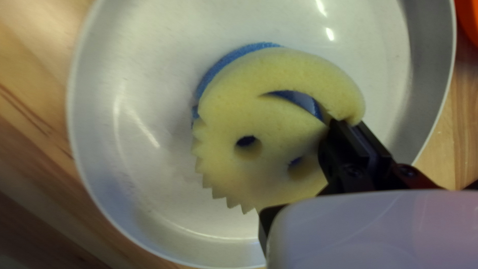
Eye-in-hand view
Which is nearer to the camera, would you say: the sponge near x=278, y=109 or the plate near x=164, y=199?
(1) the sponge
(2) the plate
1

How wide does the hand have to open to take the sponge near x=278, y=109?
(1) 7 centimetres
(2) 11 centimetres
1

